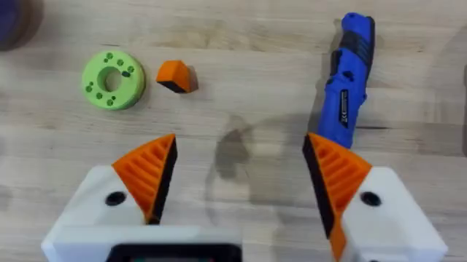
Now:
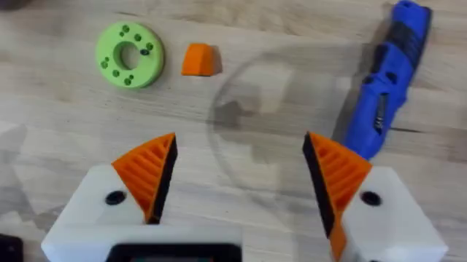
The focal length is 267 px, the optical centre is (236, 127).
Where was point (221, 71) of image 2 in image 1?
[197, 88]
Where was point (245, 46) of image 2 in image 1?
[217, 64]
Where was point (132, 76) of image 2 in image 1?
[114, 97]
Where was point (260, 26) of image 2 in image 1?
[229, 46]
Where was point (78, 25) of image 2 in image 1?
[67, 58]
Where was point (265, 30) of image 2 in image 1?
[234, 50]
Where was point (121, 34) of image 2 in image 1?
[105, 61]
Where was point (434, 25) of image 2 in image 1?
[379, 32]
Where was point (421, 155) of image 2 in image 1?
[394, 151]
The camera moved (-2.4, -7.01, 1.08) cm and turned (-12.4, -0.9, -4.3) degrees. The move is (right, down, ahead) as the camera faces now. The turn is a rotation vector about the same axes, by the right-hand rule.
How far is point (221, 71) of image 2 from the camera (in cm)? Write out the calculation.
Match in image 1: (197, 88)
Lens distortion: small
Without the rotation = (197, 88) rotated by (12.4, 0.9, 4.3) degrees = (205, 23)
Shift in y = 23 − 71 = -48 px
Pixels from centre = 23 − 127 = -104 px
Depth = (focal length × move down − pixels from centre × move ahead) ÷ shift = (267 × (-7.01) − (-104) × 1.08) ÷ (-48) = (-1871.67 − (-112.32)) ÷ (-48) = -1759.35 ÷ (-48) = 36.7 cm
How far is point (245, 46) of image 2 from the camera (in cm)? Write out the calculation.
Match in image 1: (217, 64)
Lens distortion: small
Without the rotation = (217, 64) rotated by (12.4, 0.9, 4.3) degrees = (227, -2)
Shift in y = -2 − 46 = -48 px
Pixels from centre = -2 − 127 = -129 px
Depth = (focal length × move down − pixels from centre × move ahead) ÷ shift = (267 × (-7.01) − (-129) × 1.08) ÷ (-48) = (-1871.67 − (-139.32)) ÷ (-48) = -1732.35 ÷ (-48) = 36.1 cm
